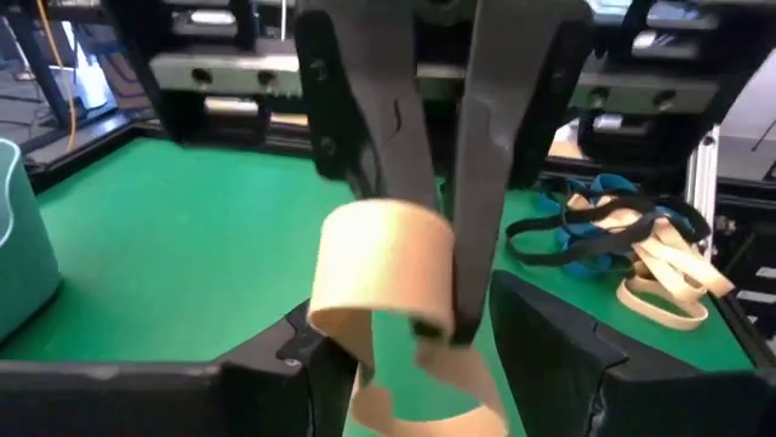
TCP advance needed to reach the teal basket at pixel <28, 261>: 0.159 metres.
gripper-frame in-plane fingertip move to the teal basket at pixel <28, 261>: Left: 0.275 metres, then down: 0.068 metres.
